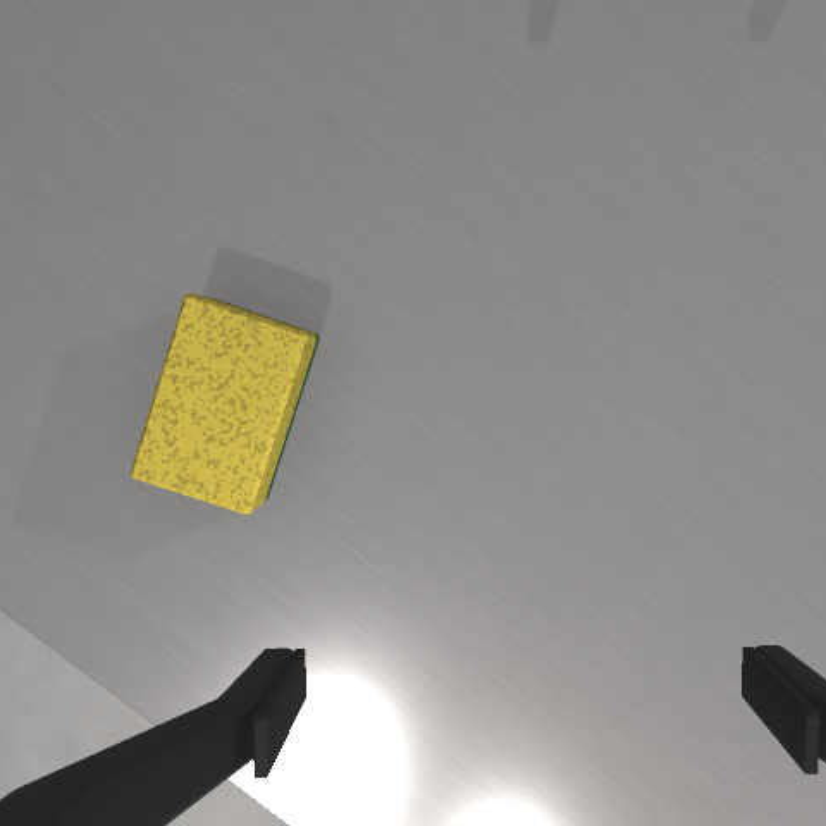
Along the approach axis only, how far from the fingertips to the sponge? 205 millimeters
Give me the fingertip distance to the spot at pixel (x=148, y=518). 298 millimeters
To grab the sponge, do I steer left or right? left
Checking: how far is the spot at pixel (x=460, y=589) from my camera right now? 380 millimeters
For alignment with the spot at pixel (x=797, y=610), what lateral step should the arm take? right by 166 millimeters
